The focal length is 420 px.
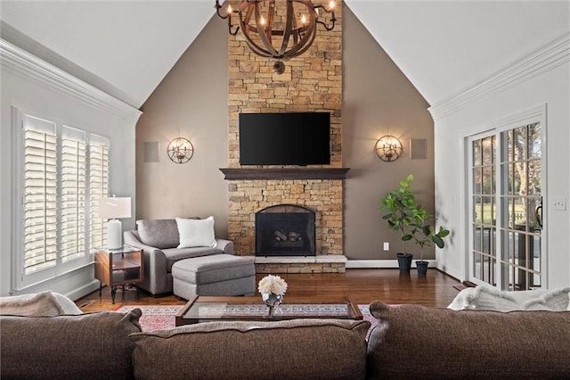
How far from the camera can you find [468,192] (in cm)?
557

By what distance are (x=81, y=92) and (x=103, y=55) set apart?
1.58 ft

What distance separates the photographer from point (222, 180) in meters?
6.53

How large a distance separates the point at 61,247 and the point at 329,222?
3685mm

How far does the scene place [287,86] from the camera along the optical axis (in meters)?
6.48

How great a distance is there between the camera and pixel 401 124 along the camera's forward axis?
6539 millimetres

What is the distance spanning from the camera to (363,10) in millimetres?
6168

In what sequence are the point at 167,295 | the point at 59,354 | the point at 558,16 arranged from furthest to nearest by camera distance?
the point at 167,295 > the point at 558,16 > the point at 59,354

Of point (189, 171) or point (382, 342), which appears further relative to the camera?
point (189, 171)

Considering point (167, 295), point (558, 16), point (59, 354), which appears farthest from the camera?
point (167, 295)

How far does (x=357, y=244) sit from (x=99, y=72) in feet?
14.1

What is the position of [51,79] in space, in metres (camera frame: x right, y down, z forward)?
(-2.30, -1.08, 4.12)

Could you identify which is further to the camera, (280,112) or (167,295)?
(280,112)

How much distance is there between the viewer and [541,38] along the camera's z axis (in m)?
3.74

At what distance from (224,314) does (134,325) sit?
2020 mm

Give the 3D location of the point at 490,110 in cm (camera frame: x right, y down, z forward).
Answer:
(237, -92, 483)

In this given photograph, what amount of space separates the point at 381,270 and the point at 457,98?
8.79ft

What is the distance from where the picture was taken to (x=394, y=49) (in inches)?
243

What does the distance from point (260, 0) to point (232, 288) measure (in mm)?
2978

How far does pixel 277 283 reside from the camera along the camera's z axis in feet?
10.0

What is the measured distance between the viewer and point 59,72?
412 centimetres

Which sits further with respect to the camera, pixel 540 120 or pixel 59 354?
pixel 540 120

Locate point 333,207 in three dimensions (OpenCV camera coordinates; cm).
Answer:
(75, 27, 648)
